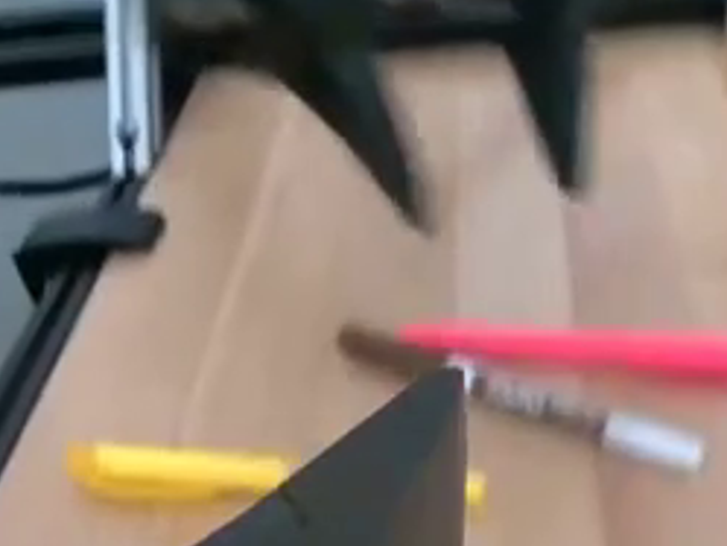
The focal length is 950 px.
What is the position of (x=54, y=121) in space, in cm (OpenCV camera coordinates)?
(-17.1, -8.6, 56.9)

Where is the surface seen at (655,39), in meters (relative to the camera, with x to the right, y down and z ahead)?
(0.164, -0.131, 0.509)

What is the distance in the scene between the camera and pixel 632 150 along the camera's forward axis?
42.4 cm

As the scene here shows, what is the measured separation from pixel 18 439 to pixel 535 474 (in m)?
0.178

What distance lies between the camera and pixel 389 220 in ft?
1.352

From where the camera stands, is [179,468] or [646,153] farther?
[646,153]

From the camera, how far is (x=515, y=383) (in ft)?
1.052

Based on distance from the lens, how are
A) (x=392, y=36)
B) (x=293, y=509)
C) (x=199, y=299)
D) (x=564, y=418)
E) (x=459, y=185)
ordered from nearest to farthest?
(x=293, y=509)
(x=564, y=418)
(x=199, y=299)
(x=459, y=185)
(x=392, y=36)

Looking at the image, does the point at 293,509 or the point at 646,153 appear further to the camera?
the point at 646,153

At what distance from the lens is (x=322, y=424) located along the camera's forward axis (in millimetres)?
325

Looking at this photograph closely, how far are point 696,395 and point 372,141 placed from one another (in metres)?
0.134

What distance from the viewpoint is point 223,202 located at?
0.447 metres

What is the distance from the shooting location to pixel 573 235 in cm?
38.1

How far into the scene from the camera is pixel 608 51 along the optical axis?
1.670ft

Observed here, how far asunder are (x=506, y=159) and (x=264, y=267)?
123 millimetres

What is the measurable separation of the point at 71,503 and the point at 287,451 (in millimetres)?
68

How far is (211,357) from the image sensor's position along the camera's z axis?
1.189 feet

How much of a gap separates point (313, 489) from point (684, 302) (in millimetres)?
289

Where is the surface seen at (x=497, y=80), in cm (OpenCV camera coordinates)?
(7.3, -10.3, 49.9)

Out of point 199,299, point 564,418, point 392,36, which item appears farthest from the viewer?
point 392,36

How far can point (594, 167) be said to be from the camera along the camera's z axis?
0.418m

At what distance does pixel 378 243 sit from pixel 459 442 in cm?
30.8

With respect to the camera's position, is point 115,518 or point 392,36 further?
point 392,36
